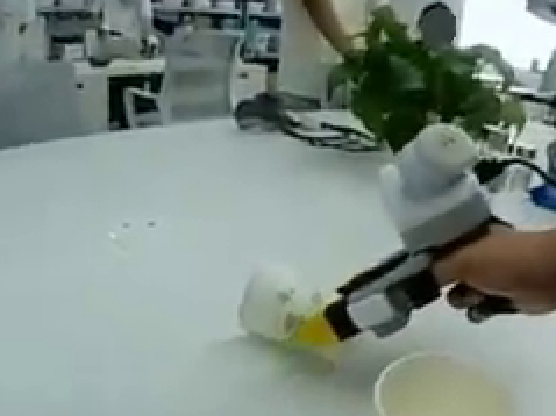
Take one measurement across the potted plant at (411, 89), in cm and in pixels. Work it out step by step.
Physical span ≈ 37.6 cm
Endpoints: (339, 65), (520, 126)
Span in the image = √((520 − 339)² + (126 − 65)²) = 191 px
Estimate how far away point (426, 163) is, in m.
0.316
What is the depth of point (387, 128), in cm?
93.9
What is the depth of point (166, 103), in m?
2.337
